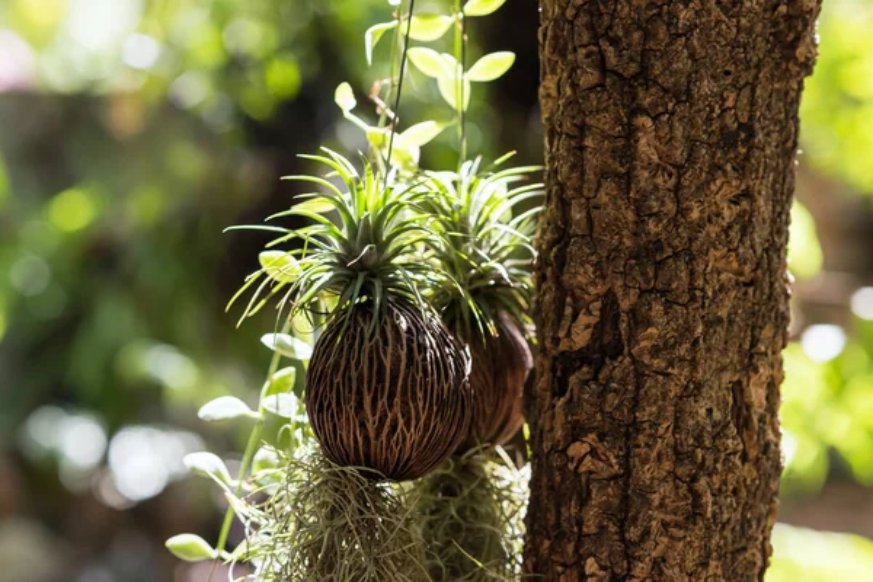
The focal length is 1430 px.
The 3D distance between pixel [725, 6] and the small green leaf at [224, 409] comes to thirty-four centimetres.
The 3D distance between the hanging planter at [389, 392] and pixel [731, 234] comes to nineteen centimetres.
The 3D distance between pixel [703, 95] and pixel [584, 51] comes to six centimetres.
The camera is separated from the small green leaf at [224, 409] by seventy-nine centimetres.
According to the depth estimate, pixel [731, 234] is seventy-two centimetres from the camera.
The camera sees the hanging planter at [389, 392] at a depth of seventy centimetres.
